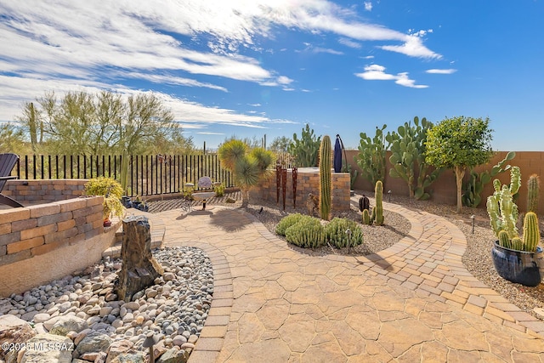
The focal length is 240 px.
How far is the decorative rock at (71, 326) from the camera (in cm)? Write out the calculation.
Endpoints: (49, 330), (87, 323)
Real span ≈ 33.7 cm
Span in the image = √((87 - 49)² + (330 - 323)²) = 39 px
Distance = focal length × real span / span in the image = 240 × 33.7 / 39 = 207.4 cm
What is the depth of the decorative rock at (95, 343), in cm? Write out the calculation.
Endpoints: (76, 346), (112, 340)
Real span ≈ 29.3 cm
Span in the image = √((112 - 76)² + (346 - 340)²) = 36 px
Distance = focal length × real span / span in the image = 240 × 29.3 / 36 = 195.3 cm
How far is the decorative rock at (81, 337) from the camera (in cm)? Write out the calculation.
Endpoints: (74, 344), (90, 329)
Real span ≈ 18.5 cm
Span in the image = √((90 - 74)² + (344 - 329)²) = 22 px
Distance = focal length × real span / span in the image = 240 × 18.5 / 22 = 201.8 cm
